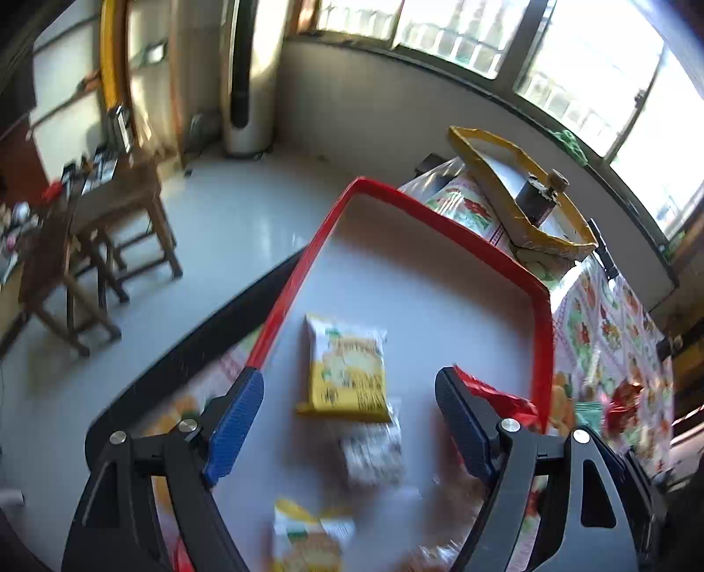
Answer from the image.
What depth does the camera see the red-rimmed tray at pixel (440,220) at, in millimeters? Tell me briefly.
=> 192 mm, roughly.
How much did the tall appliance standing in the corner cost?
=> I can't tell from the photo.
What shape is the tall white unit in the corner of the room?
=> It is an upright column with rounded sides.
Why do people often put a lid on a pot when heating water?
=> A lid traps heat and steam, so the water boils sooner and less energy is wasted.
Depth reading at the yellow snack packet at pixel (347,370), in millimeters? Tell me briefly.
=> It's about 133 mm away.
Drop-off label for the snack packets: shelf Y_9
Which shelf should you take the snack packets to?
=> Shelf Y_9.
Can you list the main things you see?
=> Tray, snack packets, flowered cloth, wooden stools, windows, gripper fingers.
